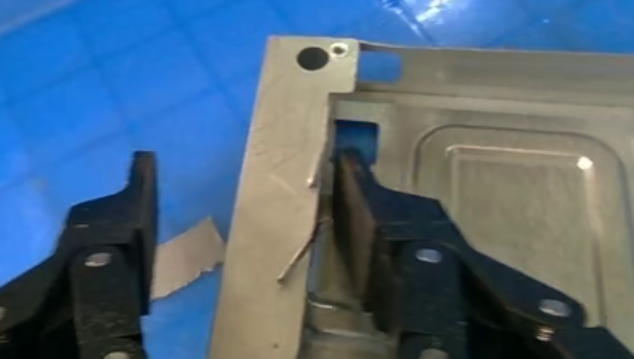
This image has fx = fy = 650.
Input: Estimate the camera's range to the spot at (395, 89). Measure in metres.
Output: 0.231 meters.
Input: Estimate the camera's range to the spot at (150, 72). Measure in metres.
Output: 0.259 meters.
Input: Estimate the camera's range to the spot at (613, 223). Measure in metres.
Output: 0.209 meters.
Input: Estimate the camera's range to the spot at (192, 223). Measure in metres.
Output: 0.225 meters.
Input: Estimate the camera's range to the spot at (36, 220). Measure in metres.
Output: 0.226 meters.
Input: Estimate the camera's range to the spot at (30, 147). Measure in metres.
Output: 0.242 meters.
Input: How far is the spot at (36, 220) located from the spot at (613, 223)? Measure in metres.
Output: 0.189 meters.
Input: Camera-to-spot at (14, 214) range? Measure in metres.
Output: 0.228 meters.
